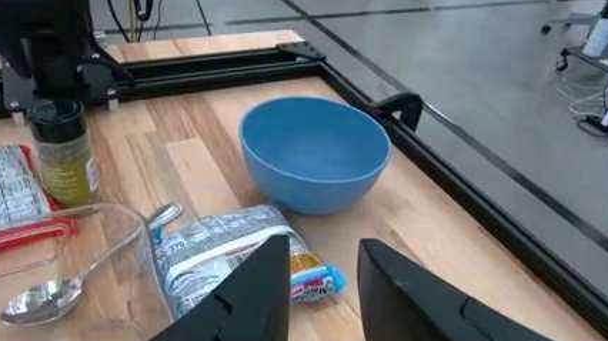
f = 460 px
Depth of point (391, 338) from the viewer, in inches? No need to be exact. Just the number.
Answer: 3
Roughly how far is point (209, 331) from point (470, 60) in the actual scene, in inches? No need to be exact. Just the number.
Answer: 139
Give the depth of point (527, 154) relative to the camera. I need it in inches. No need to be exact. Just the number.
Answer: 95
